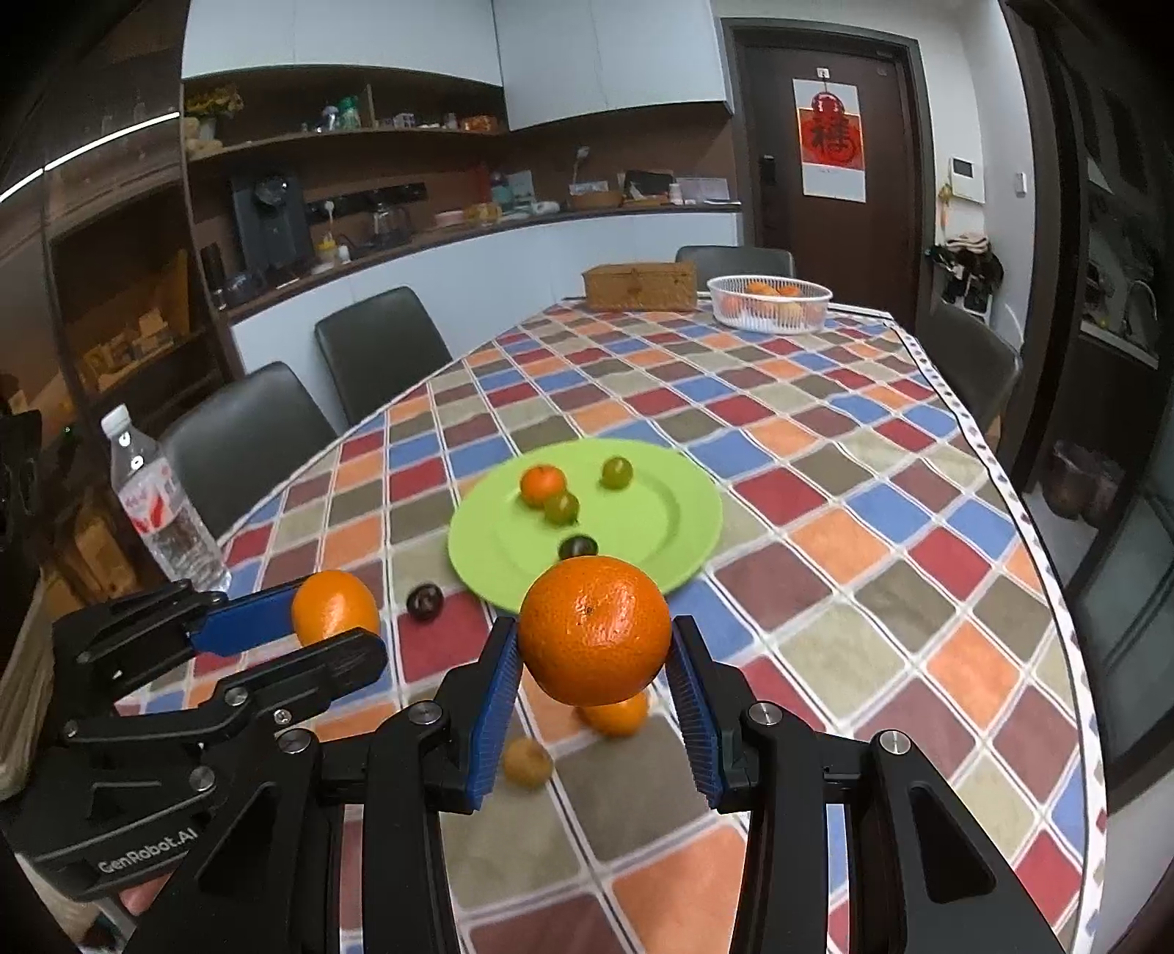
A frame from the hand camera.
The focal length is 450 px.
**Estimate the round orange at pixel (593, 621)'s real width, not how big it looks in the image.
[A] 3.7 centimetres
[B] 1.8 centimetres**
[A] 3.7 centimetres

**Work out how far the dark fruit at pixel (425, 601) is from the green plate at pixel (662, 525).
[A] 11.6 centimetres
[B] 18.9 centimetres
[C] 7.1 centimetres**
[B] 18.9 centimetres

**Is the white basket or is the green plate the farther one from the camera?
[A] the white basket
[B] the green plate**
[A] the white basket

**please estimate depth for the round orange at pixel (593, 621)
[A] 2.9 centimetres
[B] 10.3 centimetres
[C] 19.3 centimetres
[D] 5.5 centimetres**
[B] 10.3 centimetres

